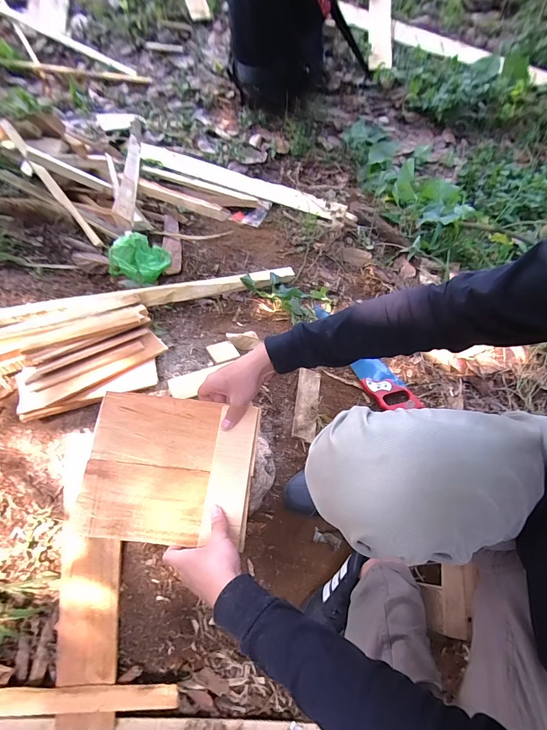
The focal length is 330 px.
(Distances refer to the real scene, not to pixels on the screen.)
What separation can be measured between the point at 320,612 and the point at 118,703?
40.3cm

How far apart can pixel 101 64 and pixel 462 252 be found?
7.419ft

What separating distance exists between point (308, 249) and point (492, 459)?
1032mm

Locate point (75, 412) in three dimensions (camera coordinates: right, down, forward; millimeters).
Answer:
(-384, 105, 689)

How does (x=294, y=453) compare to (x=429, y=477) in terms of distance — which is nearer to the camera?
(x=429, y=477)

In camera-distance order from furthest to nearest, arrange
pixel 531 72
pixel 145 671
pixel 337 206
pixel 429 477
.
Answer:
pixel 531 72 > pixel 337 206 > pixel 145 671 > pixel 429 477

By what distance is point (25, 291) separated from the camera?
2.771 ft

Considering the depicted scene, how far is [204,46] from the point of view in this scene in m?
2.230

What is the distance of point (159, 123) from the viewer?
1880mm

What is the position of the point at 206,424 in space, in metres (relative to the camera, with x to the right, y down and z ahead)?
(-0.100, 0.100, 0.515)

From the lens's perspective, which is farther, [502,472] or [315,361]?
[315,361]

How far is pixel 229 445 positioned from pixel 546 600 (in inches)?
15.95

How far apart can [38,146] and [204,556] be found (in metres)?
1.444

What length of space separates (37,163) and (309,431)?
1113mm

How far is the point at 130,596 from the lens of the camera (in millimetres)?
582

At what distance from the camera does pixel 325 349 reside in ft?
1.429

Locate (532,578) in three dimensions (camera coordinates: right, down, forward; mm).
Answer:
(258, 214, 277)

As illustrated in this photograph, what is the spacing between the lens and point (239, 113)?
1.912 meters

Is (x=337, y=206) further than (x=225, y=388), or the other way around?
(x=337, y=206)

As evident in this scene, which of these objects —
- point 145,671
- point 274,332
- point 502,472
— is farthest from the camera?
point 274,332

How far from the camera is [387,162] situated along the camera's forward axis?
153.7 centimetres

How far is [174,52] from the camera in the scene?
2199 millimetres

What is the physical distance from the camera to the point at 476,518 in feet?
0.651
